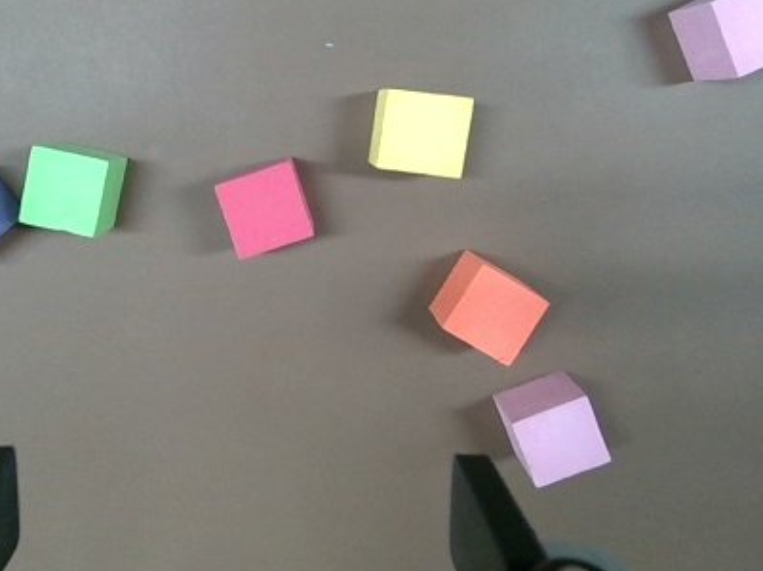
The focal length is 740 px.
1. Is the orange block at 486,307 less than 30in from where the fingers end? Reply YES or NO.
YES
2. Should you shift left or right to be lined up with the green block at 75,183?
left
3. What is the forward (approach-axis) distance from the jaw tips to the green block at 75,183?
Looks like 15.6in.
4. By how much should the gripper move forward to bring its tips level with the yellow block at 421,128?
Close to 15.4in.
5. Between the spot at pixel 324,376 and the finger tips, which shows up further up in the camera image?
In the camera image, the spot at pixel 324,376 appears further up.
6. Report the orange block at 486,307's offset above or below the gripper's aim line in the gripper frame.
It's 1.8in down in the gripper's frame.
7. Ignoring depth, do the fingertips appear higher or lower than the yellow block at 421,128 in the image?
In the image, the fingertips appear lower than the yellow block at 421,128.
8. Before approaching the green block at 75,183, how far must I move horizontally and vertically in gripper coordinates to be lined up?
It's 5.7in left and 1.9in up in the gripper's frame.
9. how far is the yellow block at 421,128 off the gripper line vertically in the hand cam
The yellow block at 421,128 is 3.5in up.
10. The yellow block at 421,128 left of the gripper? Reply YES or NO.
NO
